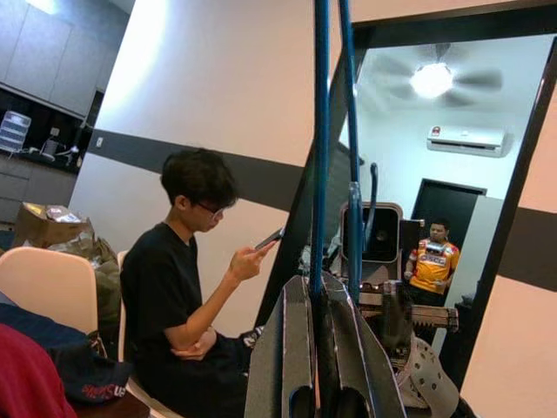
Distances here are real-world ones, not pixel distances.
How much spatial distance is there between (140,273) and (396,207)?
0.909 metres

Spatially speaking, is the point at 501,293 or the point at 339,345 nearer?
the point at 339,345

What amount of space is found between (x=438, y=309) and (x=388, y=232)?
0.066 meters

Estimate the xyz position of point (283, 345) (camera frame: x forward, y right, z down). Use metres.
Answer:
(0.075, 0.001, 0.029)

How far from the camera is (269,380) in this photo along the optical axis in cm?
6.9

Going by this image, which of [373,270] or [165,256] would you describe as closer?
[373,270]

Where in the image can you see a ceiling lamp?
(432,79)

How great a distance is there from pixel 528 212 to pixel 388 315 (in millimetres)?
905

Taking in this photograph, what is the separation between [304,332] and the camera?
7.8cm

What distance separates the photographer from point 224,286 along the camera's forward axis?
3.191 ft

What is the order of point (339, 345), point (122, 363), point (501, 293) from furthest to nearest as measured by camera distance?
point (501, 293)
point (122, 363)
point (339, 345)

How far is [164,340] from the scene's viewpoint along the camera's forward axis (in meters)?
1.029

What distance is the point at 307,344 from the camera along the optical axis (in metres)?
0.075

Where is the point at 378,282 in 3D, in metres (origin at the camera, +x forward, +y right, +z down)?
(0.264, 0.074, 0.055)

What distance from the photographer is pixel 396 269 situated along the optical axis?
0.263 m

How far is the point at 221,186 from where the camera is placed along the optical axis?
0.992 m

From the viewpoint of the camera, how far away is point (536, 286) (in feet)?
2.893

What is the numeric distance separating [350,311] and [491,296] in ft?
3.341
